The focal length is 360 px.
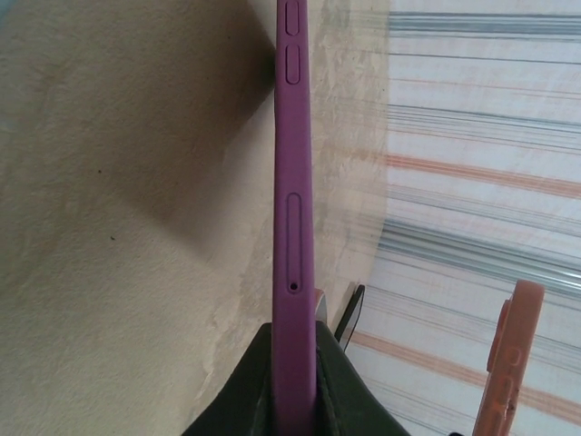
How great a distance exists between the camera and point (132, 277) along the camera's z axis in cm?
10.4

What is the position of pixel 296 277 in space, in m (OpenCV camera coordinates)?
(0.002, 0.012, 0.071)

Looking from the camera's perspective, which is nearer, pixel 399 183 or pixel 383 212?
pixel 399 183

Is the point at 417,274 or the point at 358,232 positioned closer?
the point at 358,232

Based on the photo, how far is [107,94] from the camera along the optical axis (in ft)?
0.27

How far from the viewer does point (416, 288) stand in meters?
0.80

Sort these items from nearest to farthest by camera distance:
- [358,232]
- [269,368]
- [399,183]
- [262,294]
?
[269,368] < [262,294] < [358,232] < [399,183]

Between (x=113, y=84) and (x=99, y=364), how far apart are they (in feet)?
0.25

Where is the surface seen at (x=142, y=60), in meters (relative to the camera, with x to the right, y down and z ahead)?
(-0.037, -0.040, 0.090)

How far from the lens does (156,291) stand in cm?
11.6

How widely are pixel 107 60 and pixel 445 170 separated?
0.58 meters

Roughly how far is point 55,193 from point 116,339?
50 mm

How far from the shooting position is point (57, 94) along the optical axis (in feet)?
0.23

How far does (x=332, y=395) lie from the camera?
0.198ft

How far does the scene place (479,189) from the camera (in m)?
0.59

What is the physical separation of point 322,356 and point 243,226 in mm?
98

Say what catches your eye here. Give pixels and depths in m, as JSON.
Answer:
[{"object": "case", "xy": [513, 364], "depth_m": 0.144}, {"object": "phone", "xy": [292, 182], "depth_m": 0.076}]

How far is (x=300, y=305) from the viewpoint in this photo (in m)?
0.07
